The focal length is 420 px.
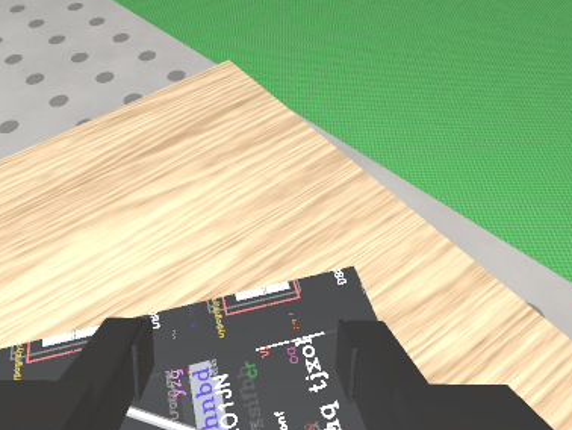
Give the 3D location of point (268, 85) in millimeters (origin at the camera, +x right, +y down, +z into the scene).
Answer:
(-71, -493, 1641)

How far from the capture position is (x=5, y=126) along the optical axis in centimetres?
30.4

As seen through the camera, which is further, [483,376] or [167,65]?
[167,65]

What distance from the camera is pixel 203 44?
1.822 metres

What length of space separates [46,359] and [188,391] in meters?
0.068

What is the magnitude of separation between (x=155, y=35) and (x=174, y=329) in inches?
11.63

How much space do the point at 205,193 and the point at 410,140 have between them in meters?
1.297

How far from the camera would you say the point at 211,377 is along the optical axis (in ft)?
0.572

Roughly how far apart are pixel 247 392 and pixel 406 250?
12.0cm

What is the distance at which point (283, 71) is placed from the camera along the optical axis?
1.696 m

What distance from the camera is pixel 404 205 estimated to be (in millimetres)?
259

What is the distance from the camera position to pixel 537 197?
1.299 m

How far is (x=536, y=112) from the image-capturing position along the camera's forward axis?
1539 millimetres

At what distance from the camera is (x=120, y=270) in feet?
0.746

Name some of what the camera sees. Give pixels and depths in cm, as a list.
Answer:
- book (242, 395): 17.0 cm

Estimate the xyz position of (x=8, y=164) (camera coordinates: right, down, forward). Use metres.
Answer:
(-0.192, -0.035, 0.279)
